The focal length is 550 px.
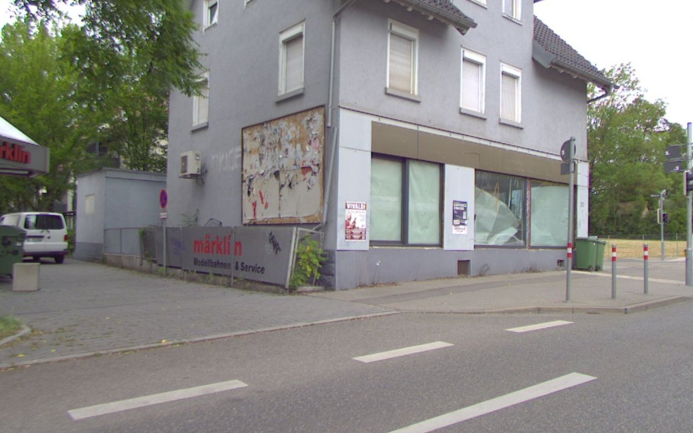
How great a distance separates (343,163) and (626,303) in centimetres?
607

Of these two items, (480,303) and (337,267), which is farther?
(337,267)

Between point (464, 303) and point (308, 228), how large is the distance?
3.65m

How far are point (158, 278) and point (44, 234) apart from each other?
8.07 meters

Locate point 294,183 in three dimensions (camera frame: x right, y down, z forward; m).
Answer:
(-1.24, -0.75, 13.07)

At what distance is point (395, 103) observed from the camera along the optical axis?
13157mm

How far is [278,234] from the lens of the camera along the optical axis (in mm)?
12072

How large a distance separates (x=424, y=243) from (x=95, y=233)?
15.3 metres

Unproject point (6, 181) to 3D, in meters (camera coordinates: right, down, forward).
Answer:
(-16.20, -1.60, 25.78)

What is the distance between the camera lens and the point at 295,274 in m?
11.5

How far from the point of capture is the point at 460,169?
14.6 metres

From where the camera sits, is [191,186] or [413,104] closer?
[413,104]

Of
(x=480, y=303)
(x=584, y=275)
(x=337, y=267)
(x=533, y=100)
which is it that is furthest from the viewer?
(x=533, y=100)

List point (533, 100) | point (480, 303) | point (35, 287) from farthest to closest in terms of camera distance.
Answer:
1. point (533, 100)
2. point (35, 287)
3. point (480, 303)

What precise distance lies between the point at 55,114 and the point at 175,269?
49.7 ft

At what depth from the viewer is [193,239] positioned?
15.2 metres

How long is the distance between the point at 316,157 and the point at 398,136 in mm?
2078

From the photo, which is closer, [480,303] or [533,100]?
[480,303]

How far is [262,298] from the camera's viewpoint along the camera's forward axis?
10291 mm

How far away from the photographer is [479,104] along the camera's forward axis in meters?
15.4

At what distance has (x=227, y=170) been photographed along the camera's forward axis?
15.8 meters

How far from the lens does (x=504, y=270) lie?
1582 cm

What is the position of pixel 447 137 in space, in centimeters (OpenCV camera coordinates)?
(260, -197, 1434)
